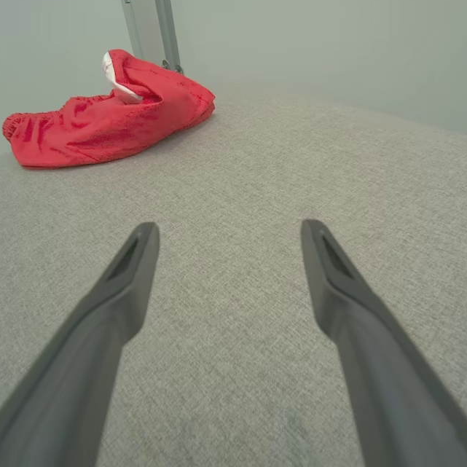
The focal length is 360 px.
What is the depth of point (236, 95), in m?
0.50
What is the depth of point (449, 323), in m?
0.18
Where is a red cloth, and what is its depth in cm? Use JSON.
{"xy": [102, 129], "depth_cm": 35.0}
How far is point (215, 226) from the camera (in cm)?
26.6
